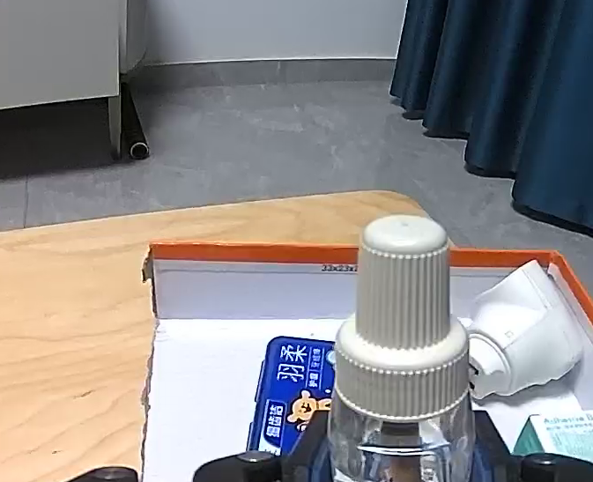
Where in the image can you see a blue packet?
(292,390)

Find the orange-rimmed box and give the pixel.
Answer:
(344, 256)

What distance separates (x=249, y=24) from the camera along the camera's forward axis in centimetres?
166.1

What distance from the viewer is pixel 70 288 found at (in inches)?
14.81

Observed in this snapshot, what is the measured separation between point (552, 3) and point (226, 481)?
4.454ft

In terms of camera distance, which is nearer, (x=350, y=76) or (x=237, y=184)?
(x=237, y=184)

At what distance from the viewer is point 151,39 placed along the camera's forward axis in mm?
1600

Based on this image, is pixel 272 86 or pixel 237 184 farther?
pixel 272 86

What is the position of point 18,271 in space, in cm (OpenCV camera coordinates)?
(-17.3, 1.7, 38.4)

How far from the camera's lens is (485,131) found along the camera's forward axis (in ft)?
4.563

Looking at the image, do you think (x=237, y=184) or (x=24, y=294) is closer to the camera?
(x=24, y=294)

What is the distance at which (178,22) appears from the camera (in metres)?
1.600

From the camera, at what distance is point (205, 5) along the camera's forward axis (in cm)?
159.8

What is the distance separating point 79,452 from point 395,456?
0.206m

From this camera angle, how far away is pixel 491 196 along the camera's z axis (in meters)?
1.360

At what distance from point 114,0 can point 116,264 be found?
0.816 m

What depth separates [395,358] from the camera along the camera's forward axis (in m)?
0.113

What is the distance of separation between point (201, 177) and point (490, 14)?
75.0 centimetres

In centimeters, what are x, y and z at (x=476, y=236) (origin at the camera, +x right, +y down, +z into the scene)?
(33.5, -1.0, 120.7)

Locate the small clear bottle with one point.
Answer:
(403, 381)
